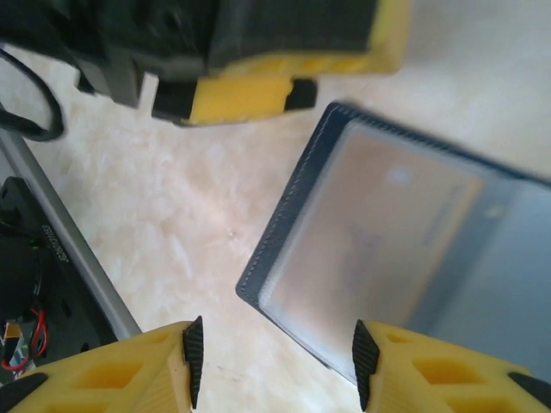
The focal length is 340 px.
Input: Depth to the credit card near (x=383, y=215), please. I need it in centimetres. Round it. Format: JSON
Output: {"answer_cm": 14}
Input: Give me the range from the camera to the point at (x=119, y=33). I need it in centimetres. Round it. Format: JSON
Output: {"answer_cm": 7}
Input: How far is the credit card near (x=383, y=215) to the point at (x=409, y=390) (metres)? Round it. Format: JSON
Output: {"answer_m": 0.09}
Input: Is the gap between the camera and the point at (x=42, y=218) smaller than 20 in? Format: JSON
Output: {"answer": true}
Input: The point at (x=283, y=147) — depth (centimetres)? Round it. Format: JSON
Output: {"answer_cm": 18}
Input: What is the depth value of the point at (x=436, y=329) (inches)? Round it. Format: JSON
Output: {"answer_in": 5}
